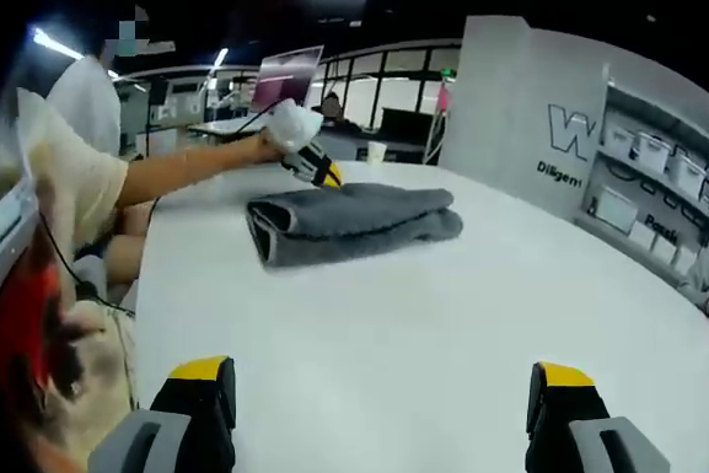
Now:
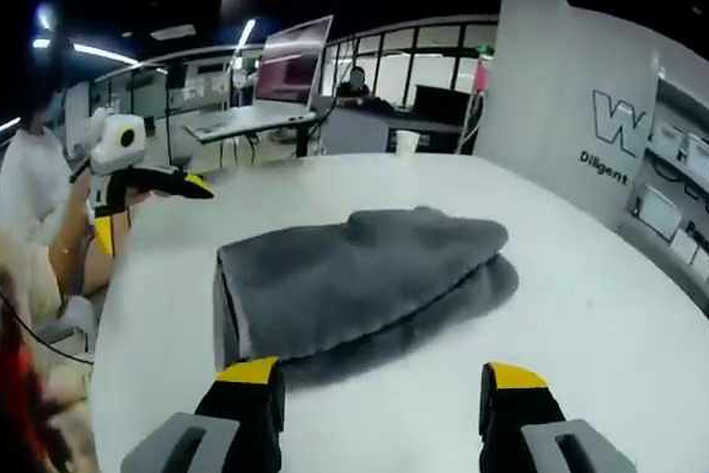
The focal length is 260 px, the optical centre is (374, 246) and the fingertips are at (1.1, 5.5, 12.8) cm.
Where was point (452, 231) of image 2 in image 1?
[411, 194]
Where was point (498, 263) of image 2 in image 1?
[446, 214]
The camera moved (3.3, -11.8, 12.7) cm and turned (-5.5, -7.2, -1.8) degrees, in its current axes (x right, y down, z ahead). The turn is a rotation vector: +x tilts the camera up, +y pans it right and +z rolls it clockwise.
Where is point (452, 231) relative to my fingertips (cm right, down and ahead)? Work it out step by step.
Same point in image 1: (411, 194)
Lens distortion: small
Without the rotation = (411, 194) rotated by (5.5, 7.2, 1.8) degrees = (449, 167)
Disparity in y = 167 - 231 = -64 px
Pixels from centre = 167 - 246 = -79 px
Depth = (focal length · move down - pixels from centre · move ahead) / disparity = (260 · (-11.8) - (-79) · 12.7) / (-64) = (-3068 - (-1003.3)) / (-64) = -2064.7 / (-64) = 32.3 cm
Right of the camera ≈ 10.0 cm
Down from the camera ≈ -1.9 cm
From the fingertips = (right, down, depth) - fingertips = (10.0, -1.9, 32.3) - (1.1, 5.5, 12.8) = (8.9, -7.4, 19.5) cm
Would closing now pinch that exact spot? no
